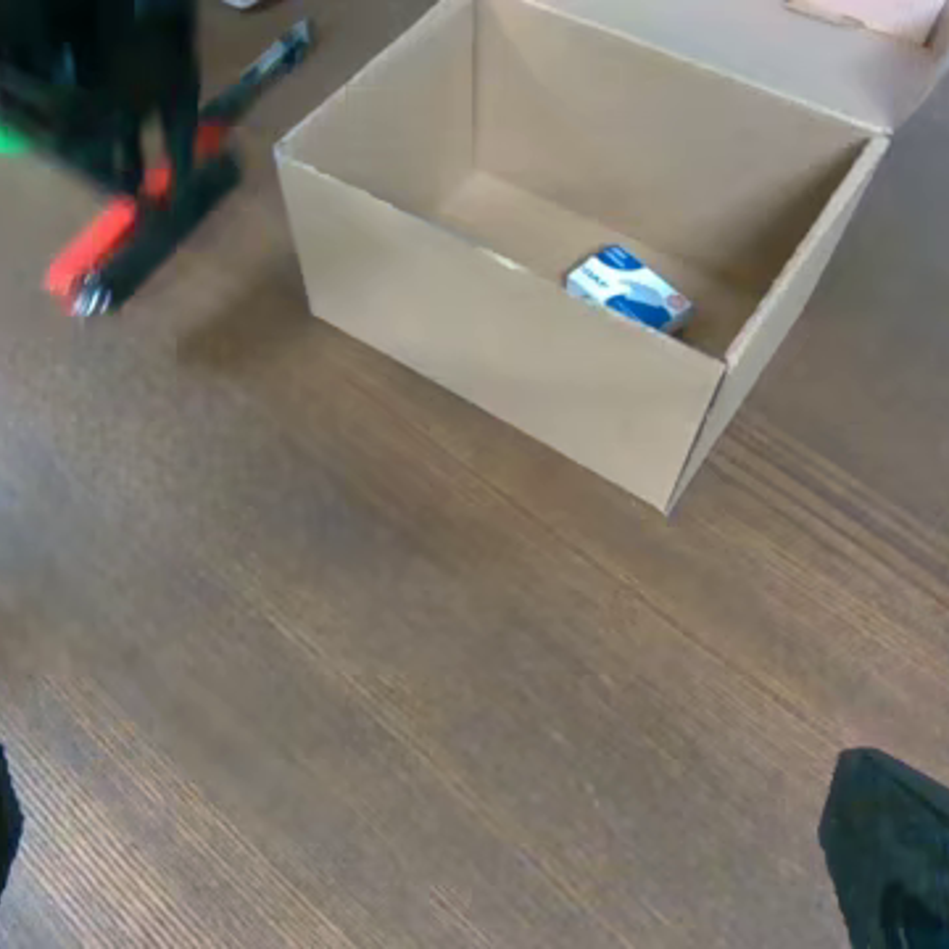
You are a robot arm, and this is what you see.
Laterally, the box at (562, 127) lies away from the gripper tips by 6 centimetres to the right.
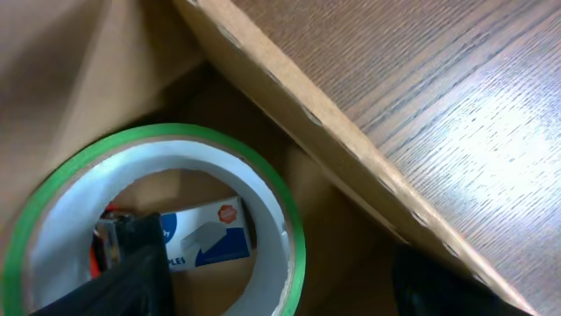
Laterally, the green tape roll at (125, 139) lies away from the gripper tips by 5 centimetres to the left.
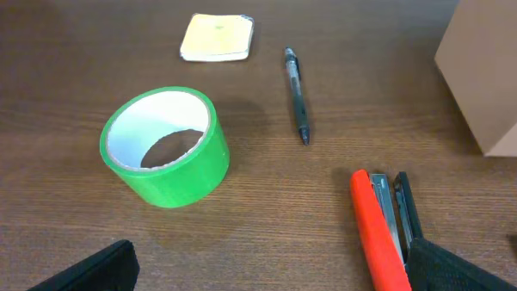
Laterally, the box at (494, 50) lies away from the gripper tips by 16 centimetres to the right.
